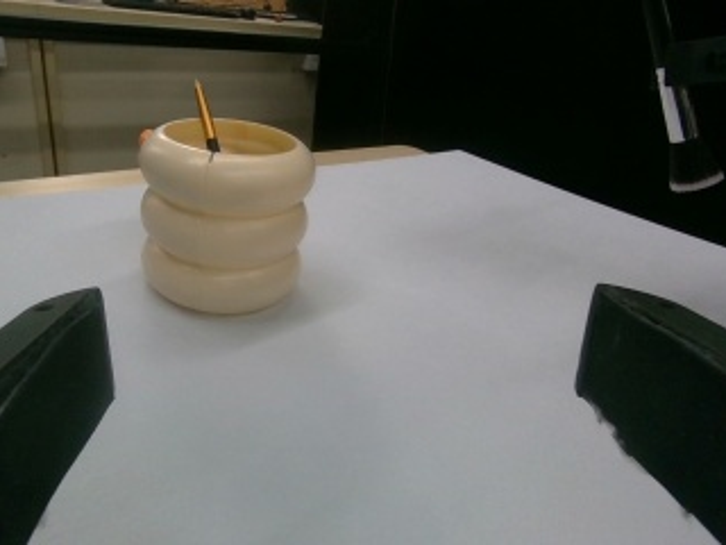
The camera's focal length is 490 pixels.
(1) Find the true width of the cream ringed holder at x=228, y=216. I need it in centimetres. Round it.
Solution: My estimate is 10 cm.
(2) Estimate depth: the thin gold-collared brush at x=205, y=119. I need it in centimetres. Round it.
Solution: Close to 31 cm.
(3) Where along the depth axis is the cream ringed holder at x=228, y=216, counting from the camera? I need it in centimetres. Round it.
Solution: Close to 27 cm.
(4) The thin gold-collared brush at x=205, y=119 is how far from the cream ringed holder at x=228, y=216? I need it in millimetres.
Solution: Somewhere around 82 mm.
